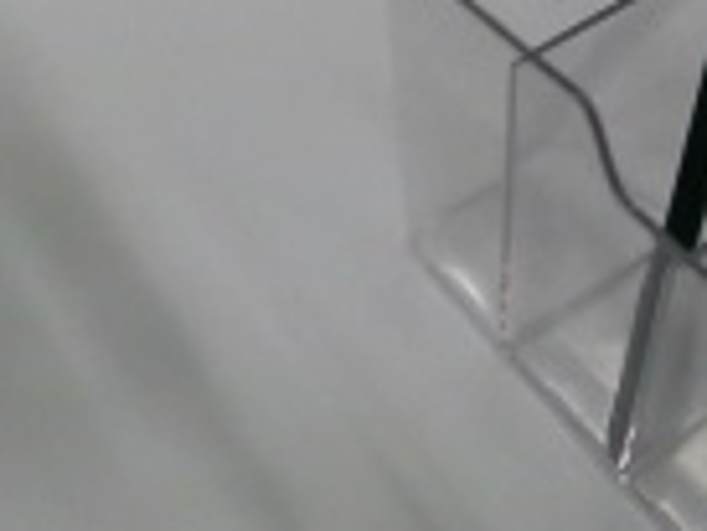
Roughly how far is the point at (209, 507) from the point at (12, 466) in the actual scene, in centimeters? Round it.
About 5 centimeters.
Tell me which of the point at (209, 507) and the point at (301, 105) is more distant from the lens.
The point at (301, 105).
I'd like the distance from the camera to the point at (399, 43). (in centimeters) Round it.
About 23 centimeters.
